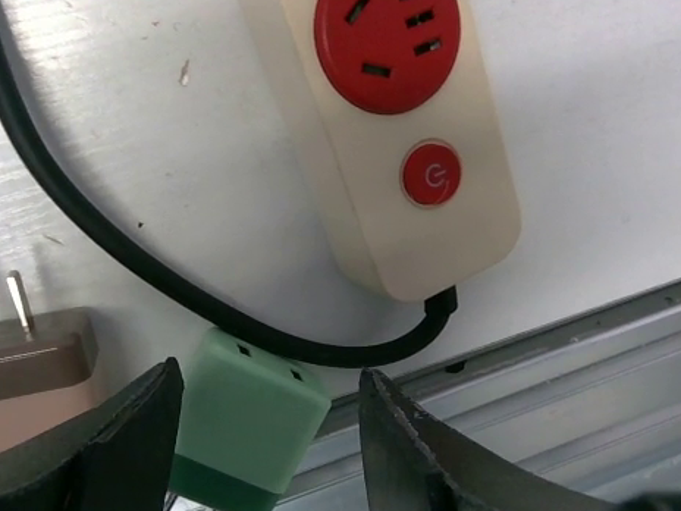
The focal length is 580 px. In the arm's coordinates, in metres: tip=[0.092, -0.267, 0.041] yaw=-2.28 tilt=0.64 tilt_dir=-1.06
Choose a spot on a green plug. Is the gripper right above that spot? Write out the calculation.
Green plug: at (250, 423)
Where the gripper would land: (259, 362)
Offset right in the image ≈ -0.003 m
Offset up in the image ≈ -0.017 m
Image right, in the arm's axes = (cos(yaw), sin(yaw)) = (cos(-2.28), sin(-2.28)) = (-0.651, -0.759)
Image up, in the arm's axes = (-sin(yaw), cos(yaw)) = (0.759, -0.651)
Move = offset right * image right + offset up * image up = -0.003 * (-0.651, -0.759) + (-0.017) * (0.759, -0.651) = (-0.011, 0.013) m
New position = tip + move = (0.092, -0.267) + (-0.011, 0.013) = (0.081, -0.254) m
Length of the move = sqrt((-0.011)^2 + 0.013^2) = 0.017 m
Lined up (within 0.02 m)? 0.017 < 0.02, so yes
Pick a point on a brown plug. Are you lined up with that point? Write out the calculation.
Brown plug: at (6, 372)
Where the gripper would land: (259, 362)
Offset right in the image ≈ -0.065 m
Offset up in the image ≈ 0.004 m
Image right, in the arm's axes = (cos(yaw), sin(yaw)) = (cos(-2.28), sin(-2.28)) = (-0.651, -0.759)
Image up, in the arm's axes = (-sin(yaw), cos(yaw)) = (0.759, -0.651)
Move = offset right * image right + offset up * image up = -0.065 * (-0.651, -0.759) + 0.004 * (0.759, -0.651) = (0.045, 0.047) m
New position = tip + move = (0.092, -0.267) + (0.045, 0.047) = (0.137, -0.220) m
Length of the move = sqrt(0.045^2 + 0.047^2) = 0.065 m
Lined up (within 0.02 m)? 0.065 >= 0.02, so no
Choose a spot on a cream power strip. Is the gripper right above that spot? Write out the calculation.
Cream power strip: at (411, 175)
Where the gripper would land: (259, 362)
Offset right in the image ≈ 0.037 m
Offset up in the image ≈ 0.051 m
Image right, in the arm's axes = (cos(yaw), sin(yaw)) = (cos(-2.28), sin(-2.28)) = (-0.651, -0.759)
Image up, in the arm's axes = (-sin(yaw), cos(yaw)) = (0.759, -0.651)
Move = offset right * image right + offset up * image up = 0.037 * (-0.651, -0.759) + 0.051 * (0.759, -0.651) = (0.015, -0.061) m
New position = tip + move = (0.092, -0.267) + (0.015, -0.061) = (0.107, -0.328) m
Length of the move = sqrt(0.015^2 + (-0.061)^2) = 0.063 m
Lined up (within 0.02 m)? 0.063 >= 0.02, so no
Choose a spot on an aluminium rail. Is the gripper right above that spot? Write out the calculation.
Aluminium rail: at (587, 381)
Where the gripper would land: (259, 362)
Offset right in the image ≈ 0.127 m
Offset up in the image ≈ -0.025 m
Image right, in the arm's axes = (cos(yaw), sin(yaw)) = (cos(-2.28), sin(-2.28)) = (-0.651, -0.759)
Image up, in the arm's axes = (-sin(yaw), cos(yaw)) = (0.759, -0.651)
Move = offset right * image right + offset up * image up = 0.127 * (-0.651, -0.759) + (-0.025) * (0.759, -0.651) = (-0.102, -0.080) m
New position = tip + move = (0.092, -0.267) + (-0.102, -0.080) = (-0.010, -0.347) m
Length of the move = sqrt((-0.102)^2 + (-0.080)^2) = 0.130 m
Lined up (within 0.02 m)? 0.130 >= 0.02, so no
